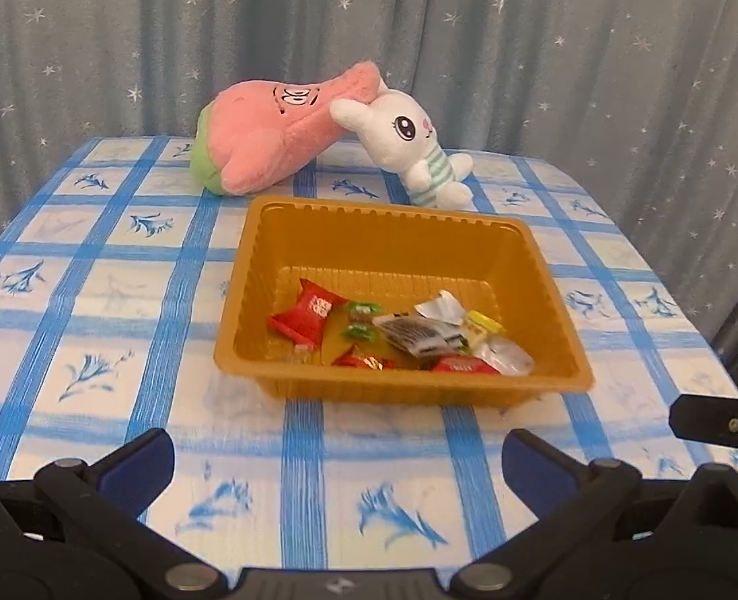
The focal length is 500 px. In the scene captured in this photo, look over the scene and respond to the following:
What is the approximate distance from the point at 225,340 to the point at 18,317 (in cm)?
23.7

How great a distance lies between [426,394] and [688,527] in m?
0.300

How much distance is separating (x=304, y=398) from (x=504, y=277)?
0.234 m

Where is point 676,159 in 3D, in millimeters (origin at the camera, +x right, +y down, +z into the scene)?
(700, -318, 953)

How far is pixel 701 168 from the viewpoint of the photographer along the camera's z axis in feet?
3.098

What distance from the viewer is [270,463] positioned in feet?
1.070

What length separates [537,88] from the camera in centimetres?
79.8

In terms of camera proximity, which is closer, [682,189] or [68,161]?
[68,161]

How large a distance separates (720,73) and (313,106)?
2.929ft

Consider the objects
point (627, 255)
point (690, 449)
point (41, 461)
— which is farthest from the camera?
point (627, 255)

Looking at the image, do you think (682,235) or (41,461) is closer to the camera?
(41,461)

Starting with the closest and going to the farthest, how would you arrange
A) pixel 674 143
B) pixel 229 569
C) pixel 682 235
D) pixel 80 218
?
pixel 229 569, pixel 80 218, pixel 674 143, pixel 682 235

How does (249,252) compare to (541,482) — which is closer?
(541,482)

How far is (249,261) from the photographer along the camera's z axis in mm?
386

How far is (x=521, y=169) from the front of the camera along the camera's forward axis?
770mm

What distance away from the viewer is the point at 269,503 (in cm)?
30.3

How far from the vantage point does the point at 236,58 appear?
72.8cm

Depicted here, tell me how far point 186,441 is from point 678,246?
1196 millimetres

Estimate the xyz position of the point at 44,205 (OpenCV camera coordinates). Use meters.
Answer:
(-0.405, -0.122, 0.528)

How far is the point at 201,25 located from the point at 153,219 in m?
0.355

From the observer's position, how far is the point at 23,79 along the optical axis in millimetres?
641

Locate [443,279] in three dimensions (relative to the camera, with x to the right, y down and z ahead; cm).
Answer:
(7.5, -2.1, 50.2)

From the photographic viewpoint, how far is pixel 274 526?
0.291m
